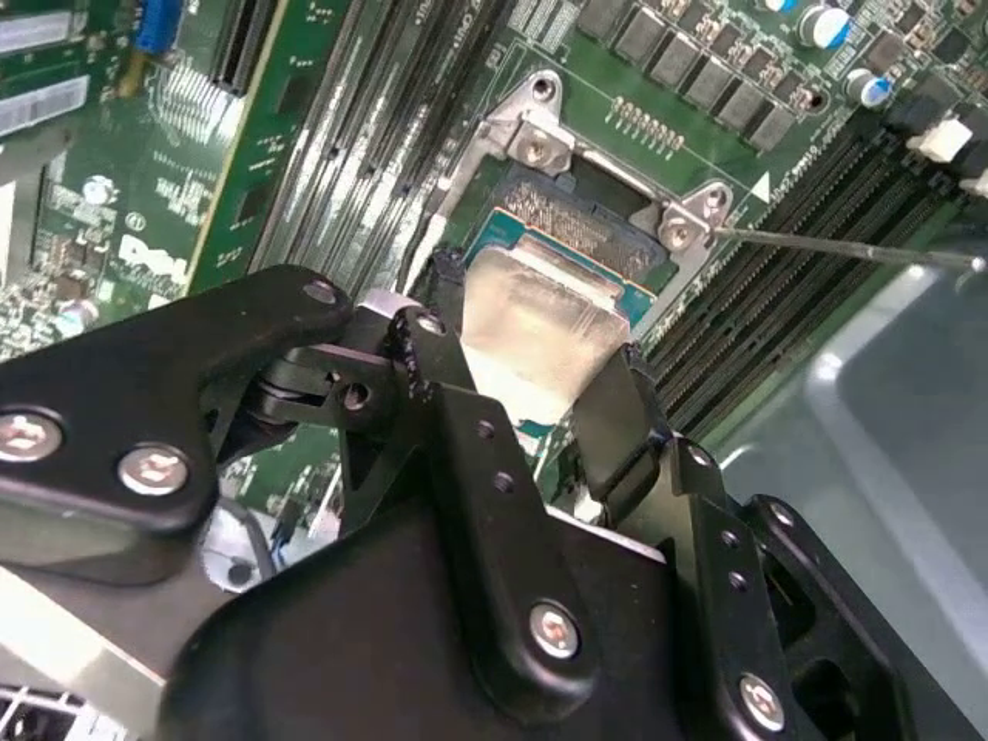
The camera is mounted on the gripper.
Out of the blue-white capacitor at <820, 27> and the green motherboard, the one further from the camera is the green motherboard.
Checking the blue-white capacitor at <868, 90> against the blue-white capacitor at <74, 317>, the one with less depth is the blue-white capacitor at <868, 90>.
